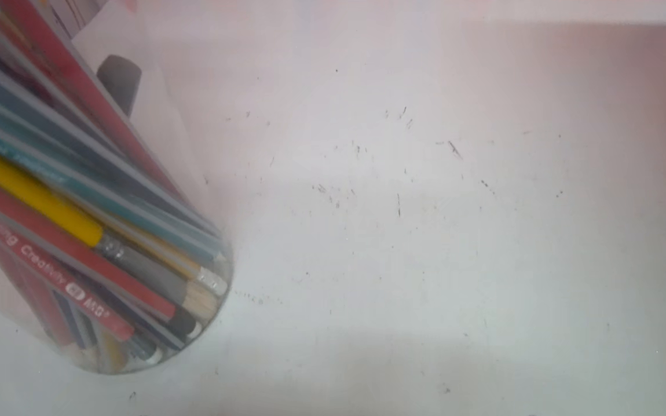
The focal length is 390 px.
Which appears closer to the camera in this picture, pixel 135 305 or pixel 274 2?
pixel 135 305

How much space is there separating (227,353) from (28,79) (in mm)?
117

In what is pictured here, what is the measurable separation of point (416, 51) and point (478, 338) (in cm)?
22.3

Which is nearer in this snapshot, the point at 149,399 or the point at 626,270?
the point at 149,399

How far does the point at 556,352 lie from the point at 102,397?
0.188 metres

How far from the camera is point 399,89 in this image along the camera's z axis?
0.282 metres

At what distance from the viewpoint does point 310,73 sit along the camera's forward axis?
298mm

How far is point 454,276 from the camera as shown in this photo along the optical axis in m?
0.186

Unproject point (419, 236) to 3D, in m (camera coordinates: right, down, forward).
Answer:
(0.045, 0.014, 0.201)

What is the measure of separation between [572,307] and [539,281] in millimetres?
17

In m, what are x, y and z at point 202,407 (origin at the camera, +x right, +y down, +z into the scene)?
(-0.052, 0.074, 0.151)

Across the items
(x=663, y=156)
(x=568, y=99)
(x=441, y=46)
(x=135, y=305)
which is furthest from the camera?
(x=441, y=46)

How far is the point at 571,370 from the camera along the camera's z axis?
15.7 centimetres

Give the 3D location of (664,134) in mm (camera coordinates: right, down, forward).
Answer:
(206, -42, 243)

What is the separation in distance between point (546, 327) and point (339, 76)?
0.209 meters

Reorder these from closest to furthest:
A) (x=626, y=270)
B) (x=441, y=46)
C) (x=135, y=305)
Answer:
(x=135, y=305)
(x=626, y=270)
(x=441, y=46)

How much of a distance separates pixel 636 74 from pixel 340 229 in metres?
0.252

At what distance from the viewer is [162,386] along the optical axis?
15.7 centimetres

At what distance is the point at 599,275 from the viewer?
18.3 cm

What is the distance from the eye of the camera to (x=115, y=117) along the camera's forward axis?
118 millimetres

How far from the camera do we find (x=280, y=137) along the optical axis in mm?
253

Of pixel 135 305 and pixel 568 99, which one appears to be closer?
pixel 135 305

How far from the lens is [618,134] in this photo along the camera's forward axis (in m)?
0.245
